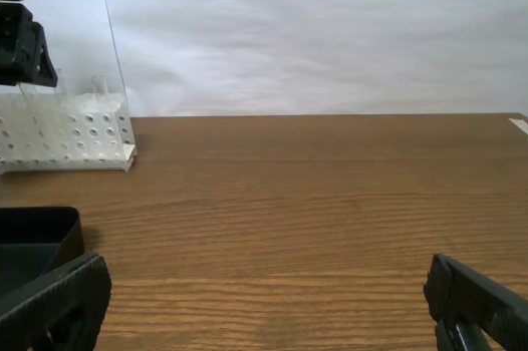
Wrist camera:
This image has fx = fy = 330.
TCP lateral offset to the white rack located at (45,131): 30.7 centimeters left.
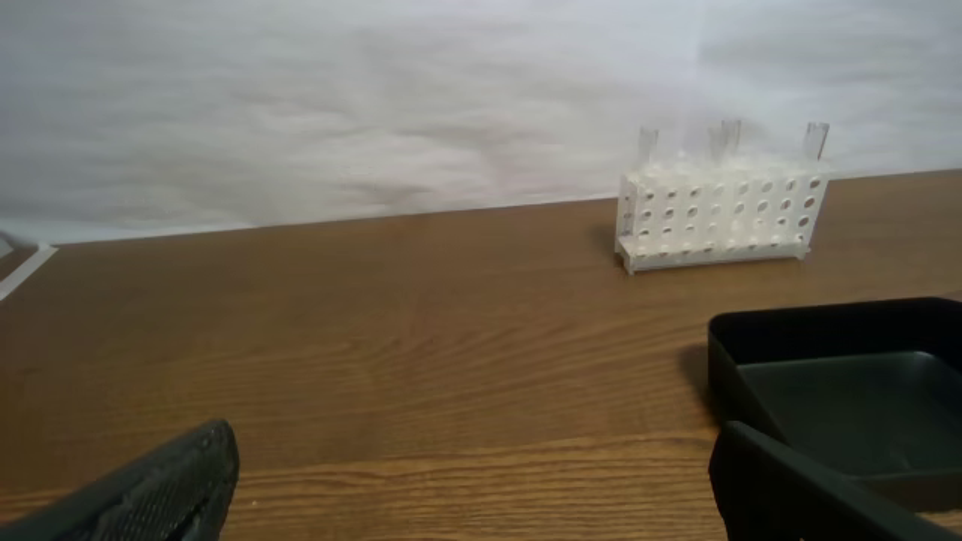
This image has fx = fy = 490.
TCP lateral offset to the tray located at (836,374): 24.6 centimeters right.
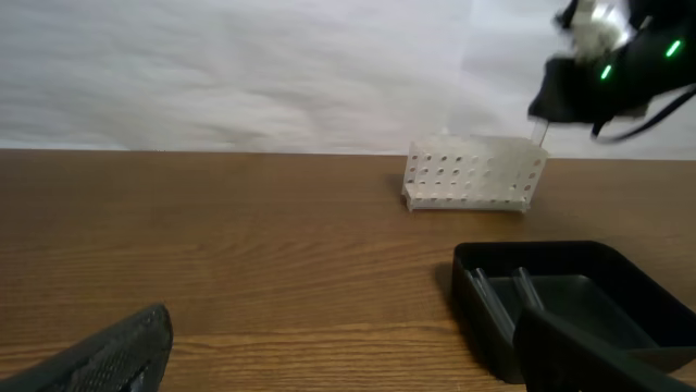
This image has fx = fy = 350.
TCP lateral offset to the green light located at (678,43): 25.0 centimeters right.
